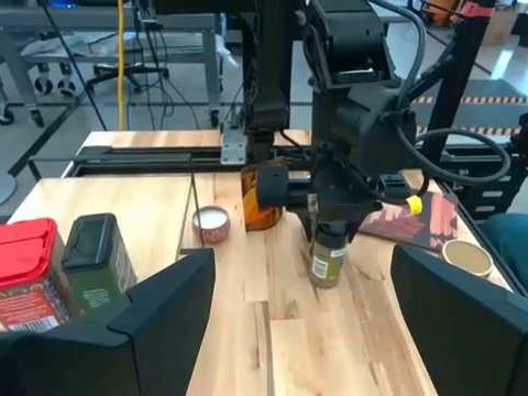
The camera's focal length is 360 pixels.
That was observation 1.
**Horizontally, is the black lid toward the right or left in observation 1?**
Left.

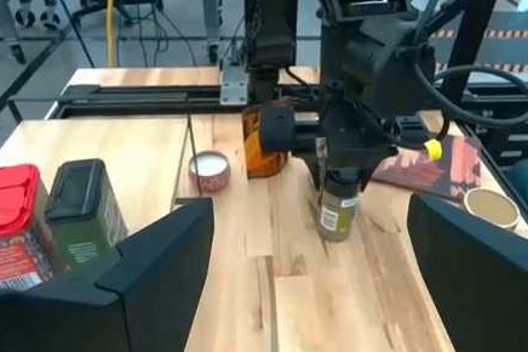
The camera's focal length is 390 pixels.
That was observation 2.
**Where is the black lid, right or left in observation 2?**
Left.

